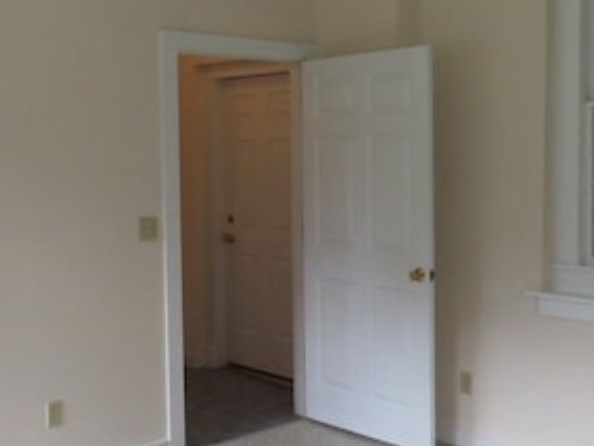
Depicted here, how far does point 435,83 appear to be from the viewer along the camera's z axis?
414 centimetres

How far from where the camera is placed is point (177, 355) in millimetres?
3944

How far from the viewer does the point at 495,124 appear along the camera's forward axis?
3936 mm

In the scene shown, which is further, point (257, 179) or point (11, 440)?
point (257, 179)

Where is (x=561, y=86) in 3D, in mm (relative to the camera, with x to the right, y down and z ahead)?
(1184, -618, 3757)

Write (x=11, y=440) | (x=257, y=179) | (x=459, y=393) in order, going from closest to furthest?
(x=11, y=440)
(x=459, y=393)
(x=257, y=179)

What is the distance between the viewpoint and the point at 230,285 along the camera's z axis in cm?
565

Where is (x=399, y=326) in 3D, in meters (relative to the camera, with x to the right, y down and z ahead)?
(0.49, 0.49, 3.99)

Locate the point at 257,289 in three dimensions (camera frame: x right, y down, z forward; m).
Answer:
(-0.26, 0.44, 5.48)

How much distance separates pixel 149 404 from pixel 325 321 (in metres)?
1.01

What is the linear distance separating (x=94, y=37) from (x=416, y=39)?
5.34 ft

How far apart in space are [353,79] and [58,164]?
4.95 feet

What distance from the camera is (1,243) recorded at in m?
3.36

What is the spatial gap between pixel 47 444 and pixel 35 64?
5.32 feet

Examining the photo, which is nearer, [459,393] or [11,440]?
[11,440]

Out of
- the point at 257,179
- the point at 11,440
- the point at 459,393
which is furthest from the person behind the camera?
the point at 257,179

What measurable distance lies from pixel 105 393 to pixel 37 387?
33cm

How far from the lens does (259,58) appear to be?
4226 millimetres

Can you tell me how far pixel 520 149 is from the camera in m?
3.85

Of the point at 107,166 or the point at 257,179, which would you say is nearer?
the point at 107,166

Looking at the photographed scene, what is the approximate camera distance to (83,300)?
363cm

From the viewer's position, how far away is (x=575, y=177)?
12.3 ft

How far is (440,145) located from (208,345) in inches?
93.0
